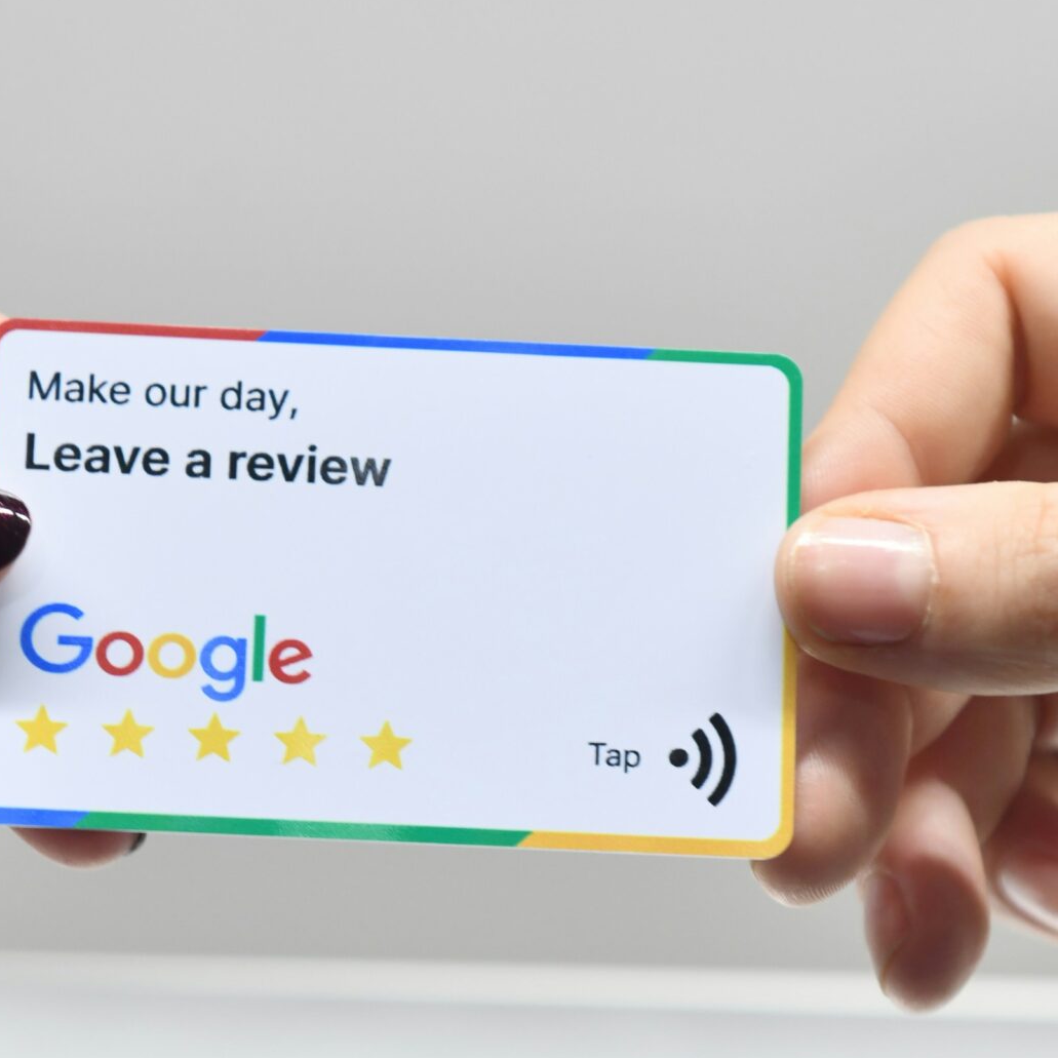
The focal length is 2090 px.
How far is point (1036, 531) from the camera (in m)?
0.210
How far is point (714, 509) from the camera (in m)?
0.222
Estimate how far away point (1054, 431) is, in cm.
31.0
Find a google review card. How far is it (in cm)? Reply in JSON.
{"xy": [390, 588], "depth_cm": 22.2}
